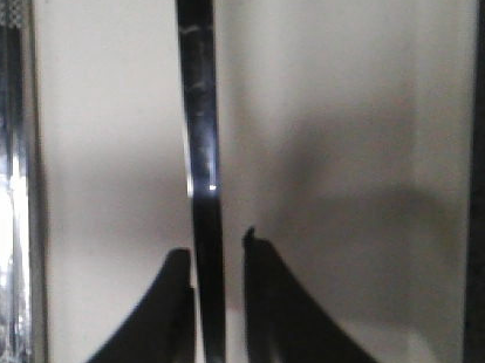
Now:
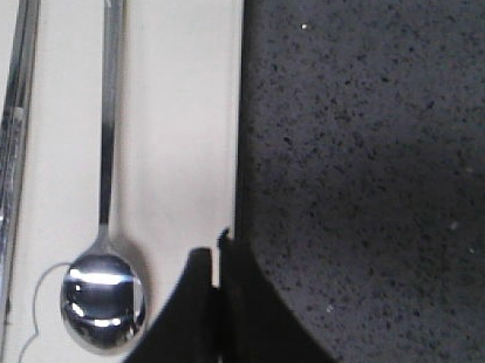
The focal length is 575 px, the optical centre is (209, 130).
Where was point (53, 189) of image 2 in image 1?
[102, 315]
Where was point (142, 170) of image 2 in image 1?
hidden
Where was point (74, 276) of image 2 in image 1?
out of view
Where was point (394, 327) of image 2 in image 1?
out of view
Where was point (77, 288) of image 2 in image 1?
out of view
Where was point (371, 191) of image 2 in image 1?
out of view
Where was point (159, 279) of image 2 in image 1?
out of view
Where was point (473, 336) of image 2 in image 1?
out of view
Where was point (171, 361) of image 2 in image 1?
on the gripper
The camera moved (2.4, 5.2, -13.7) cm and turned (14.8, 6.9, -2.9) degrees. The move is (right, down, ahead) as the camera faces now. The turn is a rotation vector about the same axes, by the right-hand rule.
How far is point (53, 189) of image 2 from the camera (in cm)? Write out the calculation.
Match in image 1: (102, 315)
Lens distortion: small
Without the rotation = (102, 315) rotated by (-14.8, -6.9, 2.9) degrees = (-7, 500)
Shift in y = 500 − 189 = 311 px
Pixels from centre = 500 − 130 = 370 px
Depth = (focal length × move down − pixels from centre × move ahead) ÷ shift = (575 × 5.2 − 370 × (-13.7)) ÷ 311 = (2990 − (-5069)) ÷ 311 = 8059 ÷ 311 = 25.9 cm
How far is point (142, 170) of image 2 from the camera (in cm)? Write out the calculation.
Match in image 1: hidden, so can't triangulate
Depth by eye ≈ 25.6 cm
